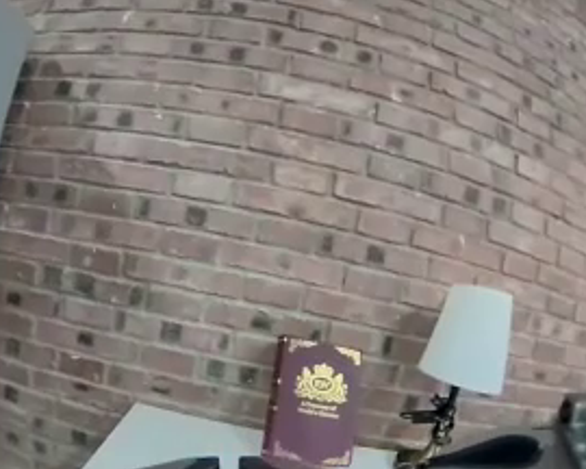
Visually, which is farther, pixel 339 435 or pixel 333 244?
pixel 333 244

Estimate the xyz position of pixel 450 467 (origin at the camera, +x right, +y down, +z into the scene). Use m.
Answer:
(0.129, 0.170, 0.207)

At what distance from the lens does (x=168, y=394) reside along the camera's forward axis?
57.4 cm

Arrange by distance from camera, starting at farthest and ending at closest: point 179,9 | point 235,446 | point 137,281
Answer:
point 179,9, point 137,281, point 235,446

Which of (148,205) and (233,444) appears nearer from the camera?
(233,444)

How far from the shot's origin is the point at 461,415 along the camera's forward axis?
0.680 metres

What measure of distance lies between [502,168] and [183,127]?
711 mm

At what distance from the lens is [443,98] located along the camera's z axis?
0.723 m

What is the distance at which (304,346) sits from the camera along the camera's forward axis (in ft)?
1.899

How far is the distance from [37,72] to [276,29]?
539mm

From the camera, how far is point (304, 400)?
532mm

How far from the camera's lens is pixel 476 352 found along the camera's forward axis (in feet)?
1.692

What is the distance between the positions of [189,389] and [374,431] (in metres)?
0.411

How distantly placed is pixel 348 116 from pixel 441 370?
0.512 m

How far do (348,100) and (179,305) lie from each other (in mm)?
539

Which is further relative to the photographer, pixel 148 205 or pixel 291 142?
pixel 291 142

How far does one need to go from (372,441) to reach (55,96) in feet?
3.387

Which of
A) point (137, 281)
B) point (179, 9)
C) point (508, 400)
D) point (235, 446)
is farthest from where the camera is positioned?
point (508, 400)

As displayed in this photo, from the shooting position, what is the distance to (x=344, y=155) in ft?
2.202

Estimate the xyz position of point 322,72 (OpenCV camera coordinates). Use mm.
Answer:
(68, -339, 679)

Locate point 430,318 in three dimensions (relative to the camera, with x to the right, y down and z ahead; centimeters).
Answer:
(29.7, 16.9, 67.9)

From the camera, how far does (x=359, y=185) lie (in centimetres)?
67.1

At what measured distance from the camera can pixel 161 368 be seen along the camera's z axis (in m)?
0.577
